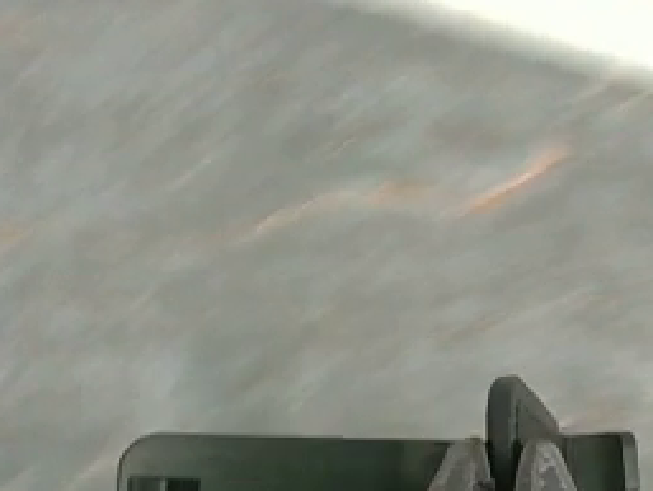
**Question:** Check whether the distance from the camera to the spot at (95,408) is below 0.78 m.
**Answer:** yes

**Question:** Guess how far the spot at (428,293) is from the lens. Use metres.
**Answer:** 0.453 m

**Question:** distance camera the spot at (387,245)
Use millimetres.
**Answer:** 459 mm

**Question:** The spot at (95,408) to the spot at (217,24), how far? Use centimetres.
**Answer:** 19.7 cm

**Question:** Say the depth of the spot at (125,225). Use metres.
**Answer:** 0.435 m

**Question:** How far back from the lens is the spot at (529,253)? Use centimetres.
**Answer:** 47.7 cm

